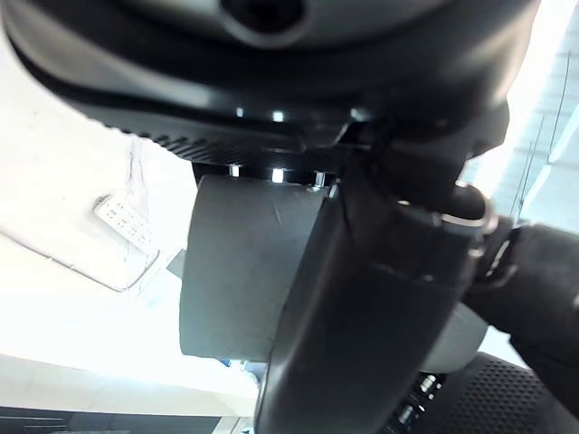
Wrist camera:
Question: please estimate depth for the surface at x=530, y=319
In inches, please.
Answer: Roughly 4.4 in

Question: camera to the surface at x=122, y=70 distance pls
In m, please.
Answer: Roughly 0.044 m

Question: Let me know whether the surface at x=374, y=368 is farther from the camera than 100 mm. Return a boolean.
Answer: False

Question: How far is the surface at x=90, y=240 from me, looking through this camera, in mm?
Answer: Roughly 692 mm

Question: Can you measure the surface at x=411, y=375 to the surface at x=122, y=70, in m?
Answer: Roughly 0.081 m

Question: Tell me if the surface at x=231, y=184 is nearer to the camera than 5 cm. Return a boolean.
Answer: False

